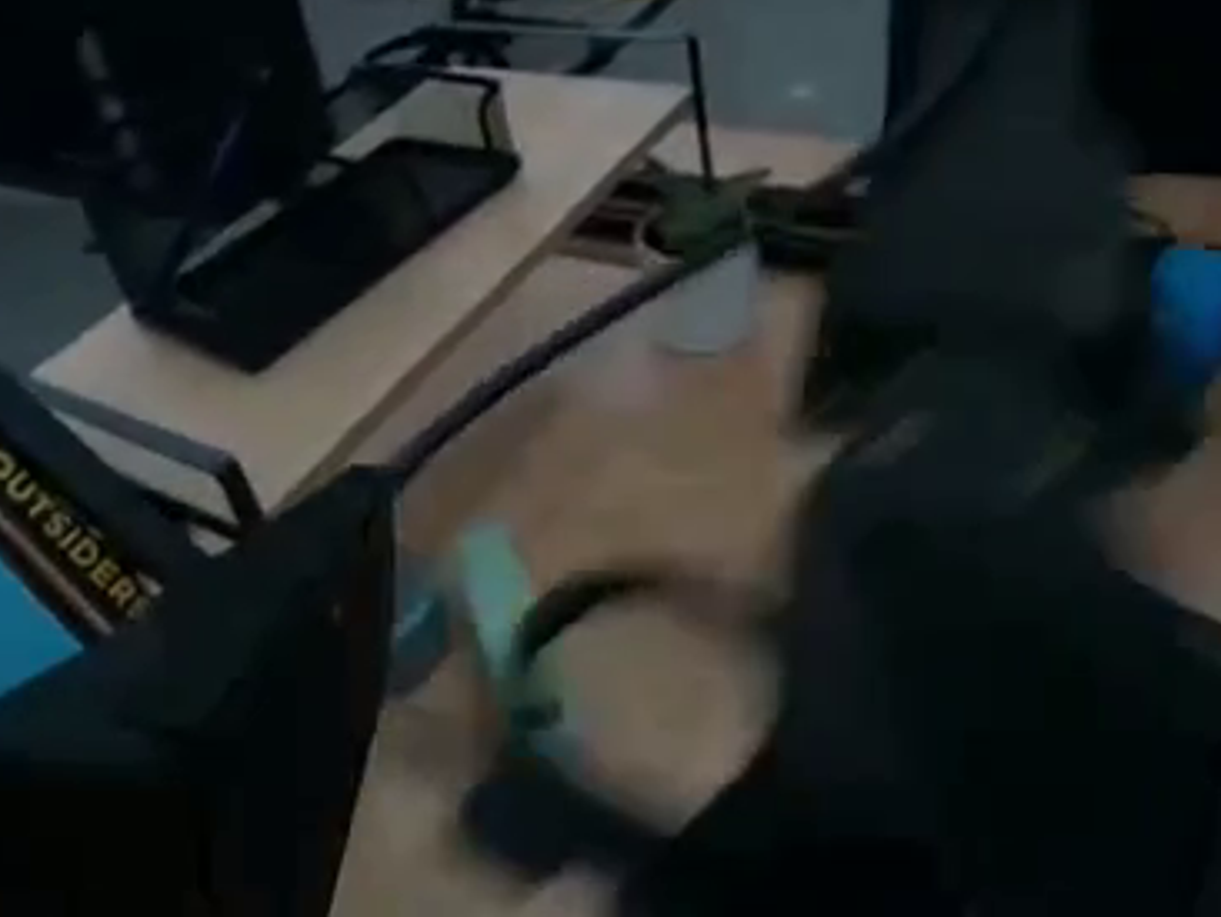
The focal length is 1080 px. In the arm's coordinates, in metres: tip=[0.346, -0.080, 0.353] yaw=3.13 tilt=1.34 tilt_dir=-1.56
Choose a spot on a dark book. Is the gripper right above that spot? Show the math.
Dark book: pixel (55, 585)
Going straight down, the gripper lands: below the image
Error right in the image ≈ -0.191 m
Error up in the image ≈ 0.180 m
Image right, in the arm's axes = (cos(yaw), sin(yaw)) = (cos(3.13), sin(3.13)) = (-1.000, 0.012)
Image up, in the arm's axes = (-sin(yaw), cos(yaw)) = (-0.012, -1.000)
Move = error right · image right + error up · image up = -0.191 · (-1.000, 0.012) + 0.180 · (-0.012, -1.000) = (0.189, -0.182) m
New position = tip + move = (0.346, -0.080) + (0.189, -0.182) = (0.535, -0.262) m
Distance to move = √(0.189² + (-0.182)²) = 0.262 m
Lined up (within 0.02 m)? 0.262 ≥ 0.02, so no
